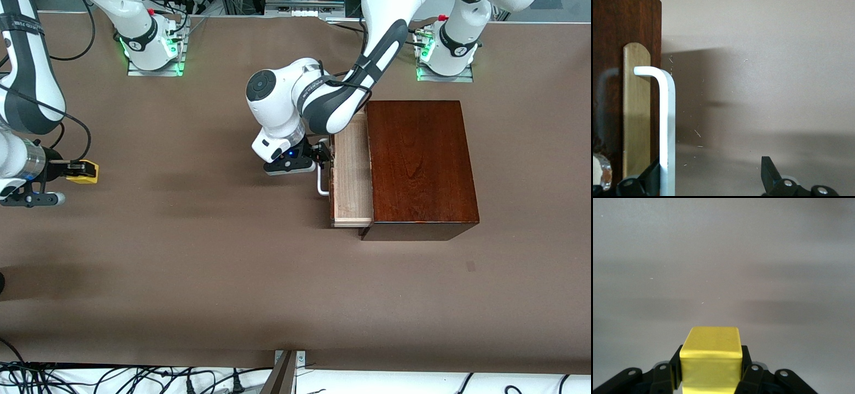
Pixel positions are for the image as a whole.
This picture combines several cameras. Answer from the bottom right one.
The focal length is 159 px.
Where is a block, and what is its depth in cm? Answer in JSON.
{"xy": [711, 349], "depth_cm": 12.7}
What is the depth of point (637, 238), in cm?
31.6
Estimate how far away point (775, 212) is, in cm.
29.0
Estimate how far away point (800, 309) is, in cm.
35.8
